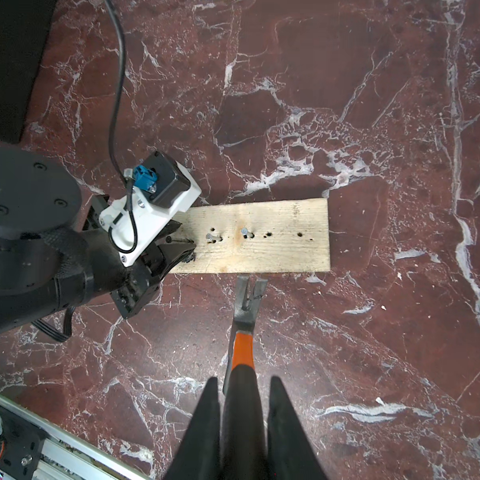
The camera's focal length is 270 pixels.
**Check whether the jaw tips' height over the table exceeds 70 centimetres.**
No

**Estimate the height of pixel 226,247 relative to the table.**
4.0 centimetres

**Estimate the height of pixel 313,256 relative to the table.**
4.0 centimetres

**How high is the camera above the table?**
36.1 centimetres

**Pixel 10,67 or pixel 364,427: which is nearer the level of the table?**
Pixel 364,427

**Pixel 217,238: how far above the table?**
4.3 centimetres

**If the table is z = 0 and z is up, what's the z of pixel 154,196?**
16.9 centimetres

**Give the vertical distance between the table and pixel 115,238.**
15.0 centimetres

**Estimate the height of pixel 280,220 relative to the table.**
4.0 centimetres

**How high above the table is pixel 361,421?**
0.0 centimetres

